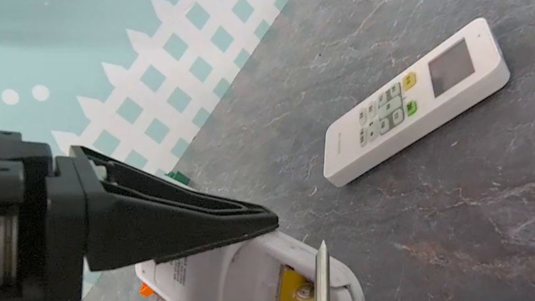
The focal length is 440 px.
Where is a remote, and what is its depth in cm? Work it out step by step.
Location: (461, 72)
Endpoints: (323, 167), (498, 46)
Span in the image = √((498 − 323)² + (167 − 46)²) = 213 px
Real span ≈ 13.0 cm
Distance from the camera = focal length × real span / span in the image = 440 × 13.0 / 213 = 26.9 cm
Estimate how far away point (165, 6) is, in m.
0.685
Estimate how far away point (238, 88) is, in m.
0.637
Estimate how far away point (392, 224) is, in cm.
25.7
